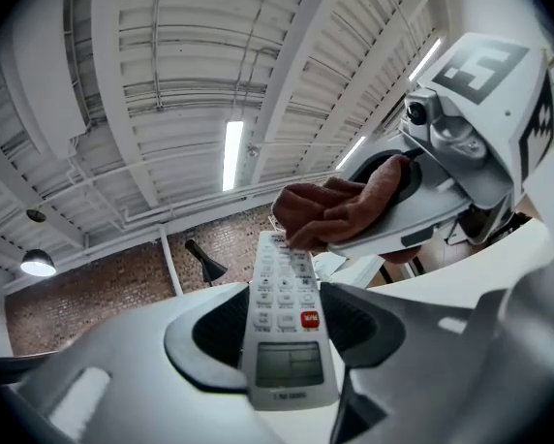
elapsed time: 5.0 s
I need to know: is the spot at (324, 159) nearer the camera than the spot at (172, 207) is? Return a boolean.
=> False
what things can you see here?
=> there's a remote with a small screen, a hand in another gripper with a black and white marker, a black lamp, ceiling lights and a brick wall.
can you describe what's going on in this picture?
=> a gripper in the foreground has a white remote between its jaws, with a red button and a small screen showing. a person's hand is near the far end of the remote, next to another gripper with black and white markers on it. behind them there's a brick wall and a white ceiling with beams, pipes and lights.
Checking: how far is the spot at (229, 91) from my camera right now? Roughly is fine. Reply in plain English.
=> Depth: 1.4 m.
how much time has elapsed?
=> 5.0 seconds
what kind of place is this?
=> an indoor room with a high white ceiling
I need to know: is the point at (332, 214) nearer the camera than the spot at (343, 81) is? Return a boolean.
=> True
